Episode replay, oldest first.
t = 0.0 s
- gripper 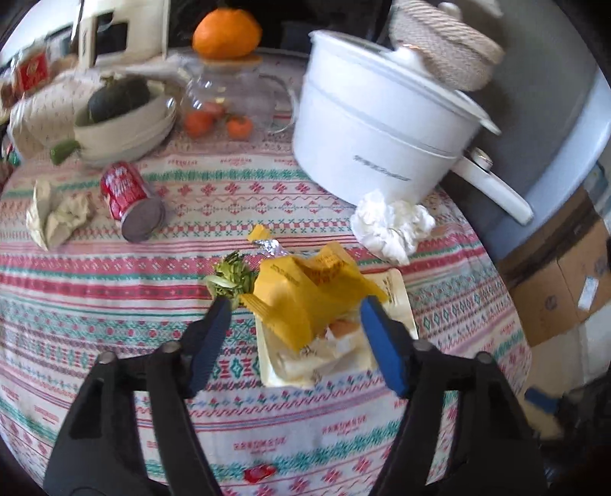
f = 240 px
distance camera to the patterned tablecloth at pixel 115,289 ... 162 millimeters
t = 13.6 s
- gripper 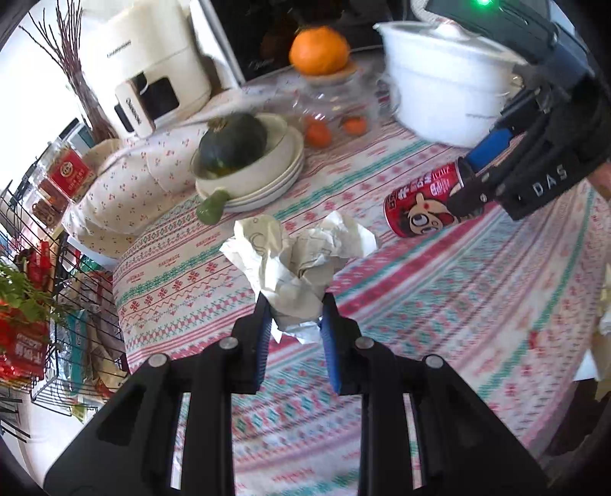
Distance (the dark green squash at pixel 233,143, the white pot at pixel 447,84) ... 290 millimeters
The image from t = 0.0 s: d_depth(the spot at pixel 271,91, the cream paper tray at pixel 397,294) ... 55 millimeters
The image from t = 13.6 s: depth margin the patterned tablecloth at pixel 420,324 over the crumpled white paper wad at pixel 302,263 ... 74 millimeters
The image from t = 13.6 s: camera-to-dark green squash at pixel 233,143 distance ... 267 millimeters
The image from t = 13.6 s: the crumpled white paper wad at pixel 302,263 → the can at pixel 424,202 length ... 109 millimeters
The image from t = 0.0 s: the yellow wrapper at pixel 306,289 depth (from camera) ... 137 millimeters
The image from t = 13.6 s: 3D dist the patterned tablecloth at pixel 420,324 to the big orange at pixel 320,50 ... 322 millimeters
